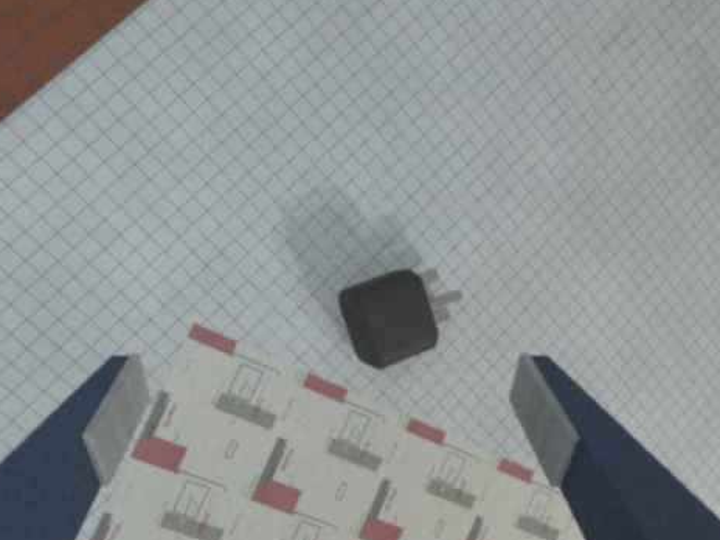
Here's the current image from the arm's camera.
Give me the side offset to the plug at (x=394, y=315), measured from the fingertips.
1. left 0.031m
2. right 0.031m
2

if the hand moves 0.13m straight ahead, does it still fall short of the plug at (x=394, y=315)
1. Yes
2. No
2

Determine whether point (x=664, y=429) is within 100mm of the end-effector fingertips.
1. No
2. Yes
1

